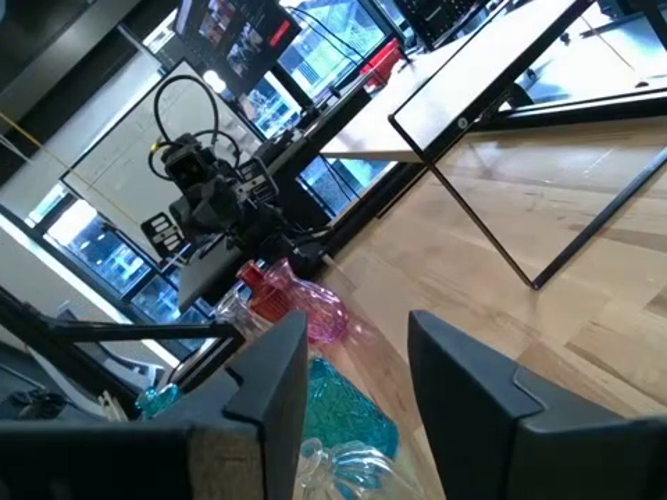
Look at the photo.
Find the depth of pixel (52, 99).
~3.23 meters
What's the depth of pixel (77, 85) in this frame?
~3.25 meters
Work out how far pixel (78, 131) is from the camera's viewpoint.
~3.31 meters
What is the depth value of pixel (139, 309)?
~3.52 meters
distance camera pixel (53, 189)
~3.32 meters
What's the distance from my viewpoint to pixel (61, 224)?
~3.35 meters
